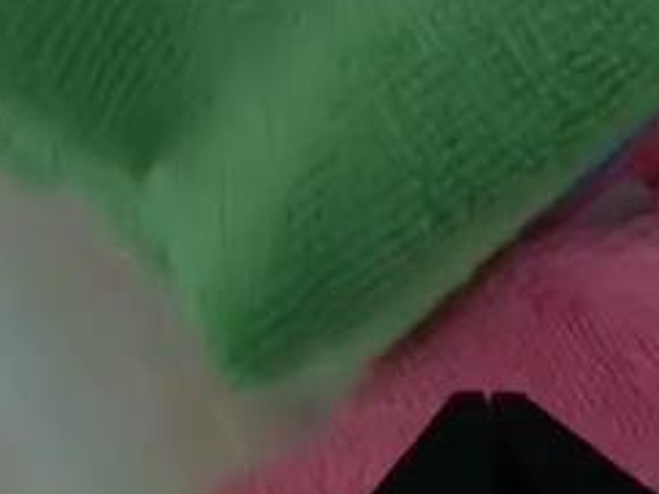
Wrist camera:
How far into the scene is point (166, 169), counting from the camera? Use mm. around 112 millimeters
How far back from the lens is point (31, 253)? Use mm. around 205 millimeters
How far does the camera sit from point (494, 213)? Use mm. around 104 millimeters
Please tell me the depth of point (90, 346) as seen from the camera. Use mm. around 205 millimeters
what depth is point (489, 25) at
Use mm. around 100 millimeters
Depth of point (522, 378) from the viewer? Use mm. around 136 millimeters
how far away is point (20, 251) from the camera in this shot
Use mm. around 205 millimeters
